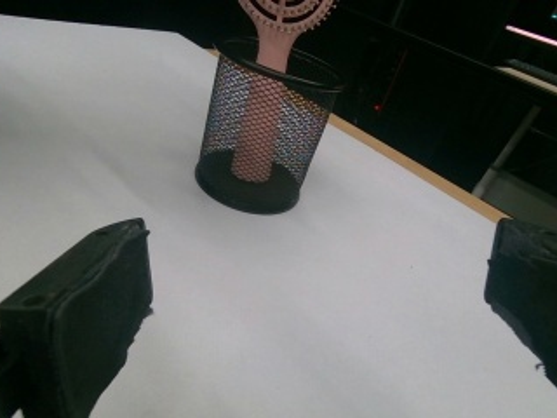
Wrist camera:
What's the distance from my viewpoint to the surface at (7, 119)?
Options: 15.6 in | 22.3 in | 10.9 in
10.9 in
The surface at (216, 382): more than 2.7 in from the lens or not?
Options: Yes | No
Yes
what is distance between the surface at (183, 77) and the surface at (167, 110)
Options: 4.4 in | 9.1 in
4.4 in
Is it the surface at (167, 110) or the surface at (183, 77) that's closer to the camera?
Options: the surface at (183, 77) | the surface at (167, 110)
the surface at (167, 110)
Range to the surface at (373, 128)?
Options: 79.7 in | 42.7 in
79.7 in
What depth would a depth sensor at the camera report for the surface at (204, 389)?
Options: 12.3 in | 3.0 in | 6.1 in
6.1 in
